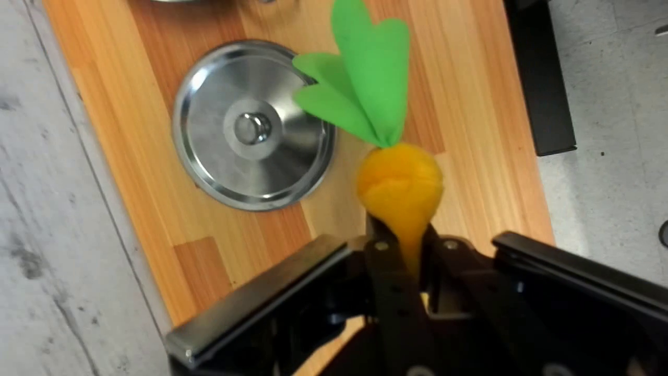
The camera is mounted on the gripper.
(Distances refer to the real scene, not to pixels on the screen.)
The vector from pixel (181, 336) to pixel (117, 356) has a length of 0.172 metres.
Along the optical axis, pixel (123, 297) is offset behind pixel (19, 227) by 0.050 metres.
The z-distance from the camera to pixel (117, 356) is 0.218 metres.
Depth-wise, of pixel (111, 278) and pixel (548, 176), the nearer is pixel (111, 278).
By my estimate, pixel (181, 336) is 0.085 metres from the camera.
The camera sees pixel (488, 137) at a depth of 0.219 metres.
